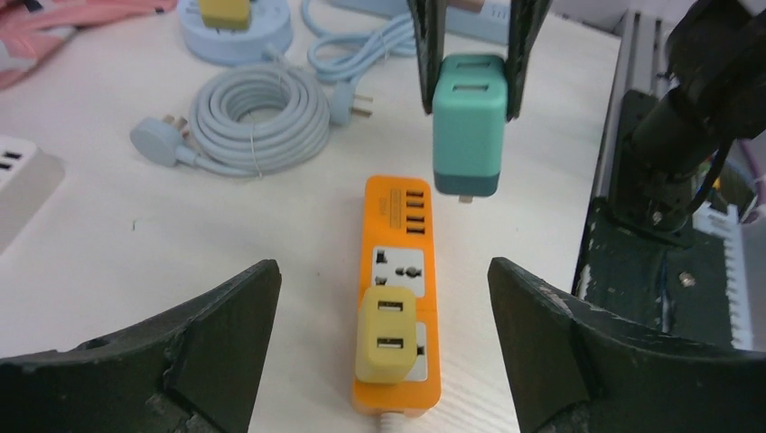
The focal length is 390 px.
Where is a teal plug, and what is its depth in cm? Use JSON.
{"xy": [471, 86], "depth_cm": 13.8}
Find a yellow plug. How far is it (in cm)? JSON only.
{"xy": [387, 345], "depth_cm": 18.0}
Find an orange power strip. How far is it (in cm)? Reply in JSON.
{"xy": [397, 232], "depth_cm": 26.5}
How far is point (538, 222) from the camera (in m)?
0.324
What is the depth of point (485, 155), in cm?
14.5
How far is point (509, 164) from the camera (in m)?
0.357
